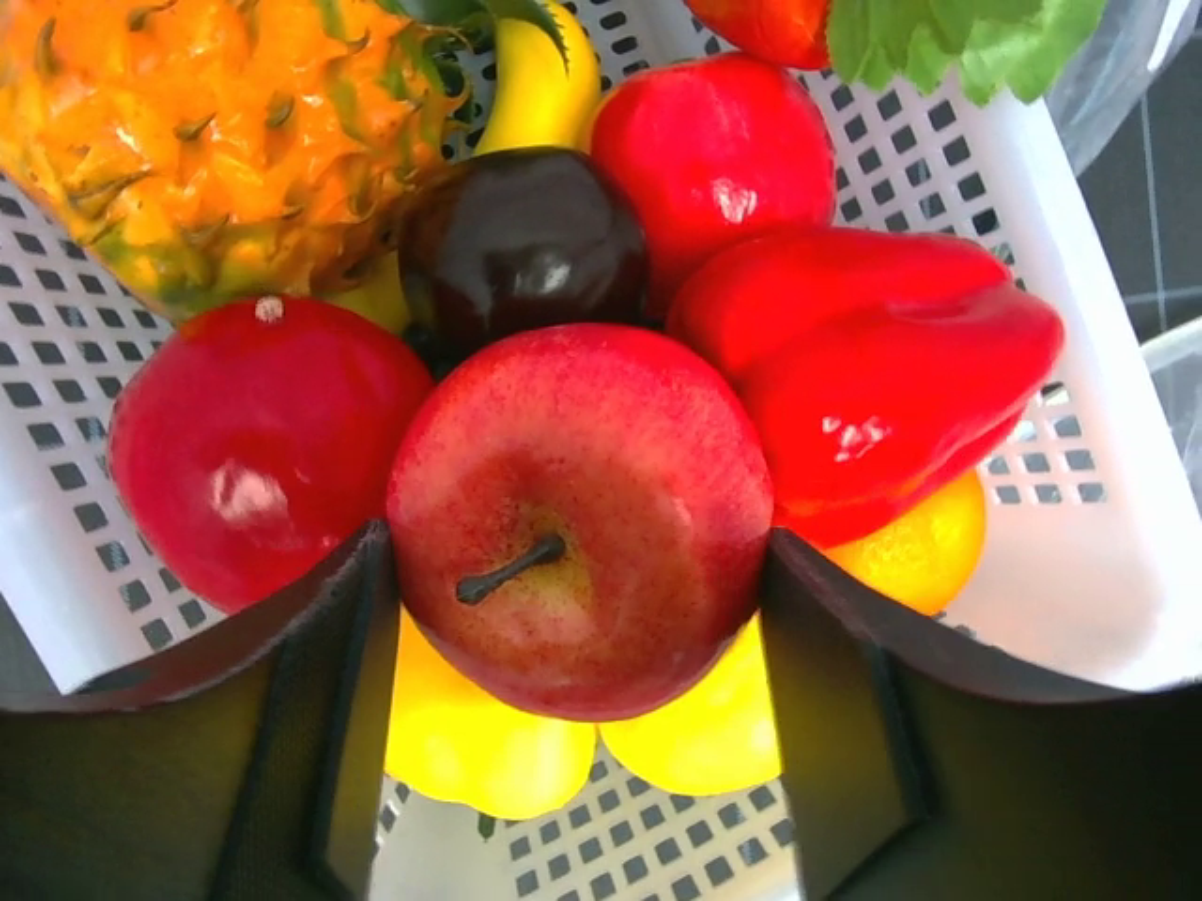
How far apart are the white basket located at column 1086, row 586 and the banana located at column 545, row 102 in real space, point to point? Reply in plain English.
approx 21.7 centimetres
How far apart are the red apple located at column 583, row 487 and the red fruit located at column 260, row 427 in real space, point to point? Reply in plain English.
approx 7.4 centimetres
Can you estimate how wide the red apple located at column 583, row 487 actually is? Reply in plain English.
Just about 6.8 centimetres.
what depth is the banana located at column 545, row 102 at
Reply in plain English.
Depth: 22.6 centimetres.
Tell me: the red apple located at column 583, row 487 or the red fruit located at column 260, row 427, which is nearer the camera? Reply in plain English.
Looks like the red apple.
